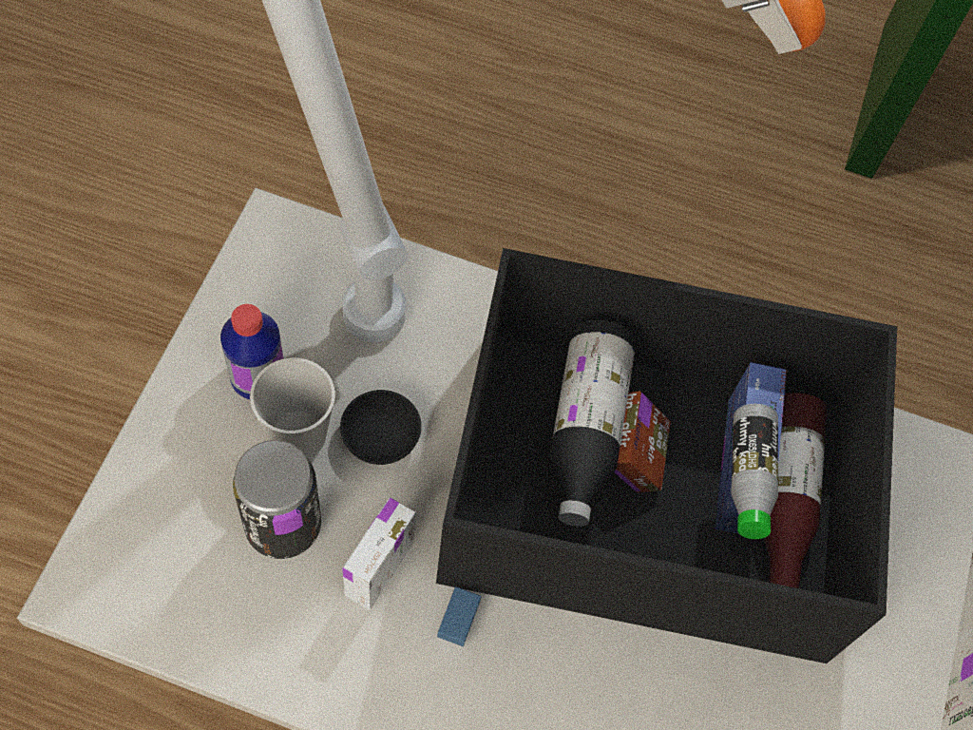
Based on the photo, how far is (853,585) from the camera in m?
1.20

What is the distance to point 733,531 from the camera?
1317mm

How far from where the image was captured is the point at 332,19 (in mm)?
2533

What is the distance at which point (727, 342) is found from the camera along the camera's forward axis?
4.357ft

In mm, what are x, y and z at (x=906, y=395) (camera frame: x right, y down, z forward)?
(740, 54, 2227)

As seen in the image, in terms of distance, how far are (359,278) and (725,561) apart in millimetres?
479

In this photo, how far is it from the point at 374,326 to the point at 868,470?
1.745 ft

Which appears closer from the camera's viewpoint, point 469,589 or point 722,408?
point 469,589

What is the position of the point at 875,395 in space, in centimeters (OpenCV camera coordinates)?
(38.6, 3.1, 125.4)

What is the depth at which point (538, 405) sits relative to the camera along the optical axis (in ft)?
4.50

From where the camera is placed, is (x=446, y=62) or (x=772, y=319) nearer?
(x=772, y=319)

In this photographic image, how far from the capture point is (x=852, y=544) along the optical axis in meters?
1.23

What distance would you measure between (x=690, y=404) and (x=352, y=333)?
1.248 feet

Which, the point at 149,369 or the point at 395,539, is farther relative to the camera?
the point at 149,369

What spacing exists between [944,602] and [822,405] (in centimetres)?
23.6

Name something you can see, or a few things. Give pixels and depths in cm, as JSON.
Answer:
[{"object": "bottle", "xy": [591, 413], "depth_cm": 124.7}, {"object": "cup", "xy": [294, 403], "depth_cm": 133.5}]

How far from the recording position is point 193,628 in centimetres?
123.7

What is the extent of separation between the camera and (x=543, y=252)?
2312mm
